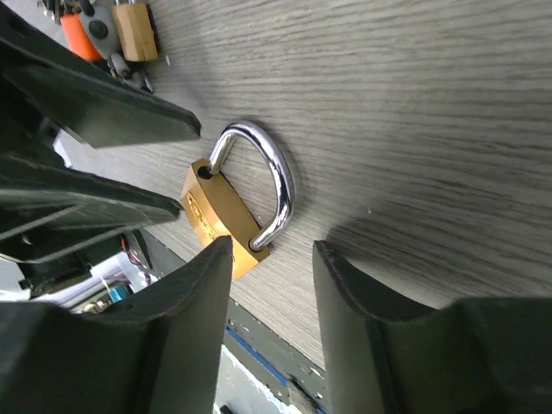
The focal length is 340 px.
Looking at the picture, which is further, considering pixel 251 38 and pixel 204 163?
pixel 204 163

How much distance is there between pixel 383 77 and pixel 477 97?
25mm

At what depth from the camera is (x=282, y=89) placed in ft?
0.41

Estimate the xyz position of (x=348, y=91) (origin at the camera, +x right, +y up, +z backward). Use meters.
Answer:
(0.022, 0.035, -0.104)

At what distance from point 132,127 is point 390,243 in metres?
0.13

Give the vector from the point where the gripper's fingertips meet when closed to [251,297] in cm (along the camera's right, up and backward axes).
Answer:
(-1.6, -5.0, -10.1)

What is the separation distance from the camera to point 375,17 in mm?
87

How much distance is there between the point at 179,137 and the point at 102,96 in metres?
0.04

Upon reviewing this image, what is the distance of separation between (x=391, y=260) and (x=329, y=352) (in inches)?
1.68

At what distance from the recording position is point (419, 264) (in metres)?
0.11

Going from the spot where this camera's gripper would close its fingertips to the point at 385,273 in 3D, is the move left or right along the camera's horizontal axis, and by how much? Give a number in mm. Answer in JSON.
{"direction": "right", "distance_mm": 44}

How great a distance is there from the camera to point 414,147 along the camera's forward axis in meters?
0.10

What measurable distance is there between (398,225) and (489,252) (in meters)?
0.03

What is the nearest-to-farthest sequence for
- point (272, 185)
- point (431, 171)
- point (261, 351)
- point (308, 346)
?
point (431, 171)
point (272, 185)
point (308, 346)
point (261, 351)

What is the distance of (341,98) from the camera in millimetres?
107

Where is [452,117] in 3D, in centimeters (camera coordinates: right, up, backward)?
(4.4, 2.2, -8.4)

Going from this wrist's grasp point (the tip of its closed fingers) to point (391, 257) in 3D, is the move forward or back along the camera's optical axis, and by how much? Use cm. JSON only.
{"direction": "back", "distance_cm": 2.7}

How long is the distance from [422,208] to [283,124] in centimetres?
6.2

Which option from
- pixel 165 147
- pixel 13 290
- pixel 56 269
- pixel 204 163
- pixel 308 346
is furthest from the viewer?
pixel 56 269

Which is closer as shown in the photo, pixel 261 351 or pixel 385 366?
pixel 385 366

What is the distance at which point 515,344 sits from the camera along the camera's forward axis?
3.1 cm

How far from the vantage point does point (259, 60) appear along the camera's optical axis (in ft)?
0.42

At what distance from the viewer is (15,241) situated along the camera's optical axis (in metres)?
0.15

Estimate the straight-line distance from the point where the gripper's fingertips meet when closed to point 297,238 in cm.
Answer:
2.0

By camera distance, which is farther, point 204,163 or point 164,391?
point 204,163

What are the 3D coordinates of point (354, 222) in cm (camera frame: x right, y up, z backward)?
(3.0, -0.6, -12.9)

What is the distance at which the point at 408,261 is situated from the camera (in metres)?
0.12
